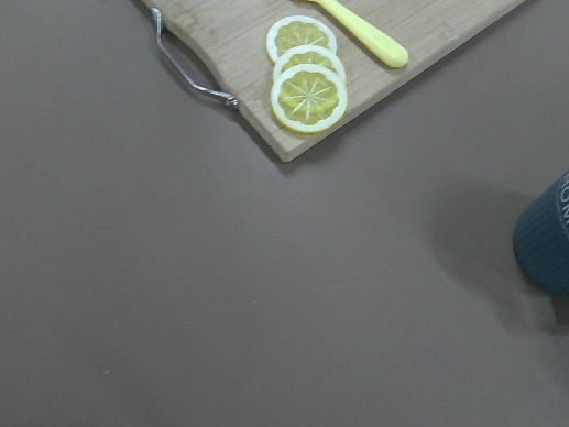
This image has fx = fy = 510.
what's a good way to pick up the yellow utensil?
grip it by its yellow handle
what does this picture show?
a plain grey-brown surface with part of a wooden board holding lemon slices and a yellow-handled utensil, plus a dark blue ridged container at the right edge.
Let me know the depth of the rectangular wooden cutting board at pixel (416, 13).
443 millimeters
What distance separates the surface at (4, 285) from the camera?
347 millimeters
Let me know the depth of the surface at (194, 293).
352 millimeters
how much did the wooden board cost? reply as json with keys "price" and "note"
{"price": null, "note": "can't tell the price from a photo"}
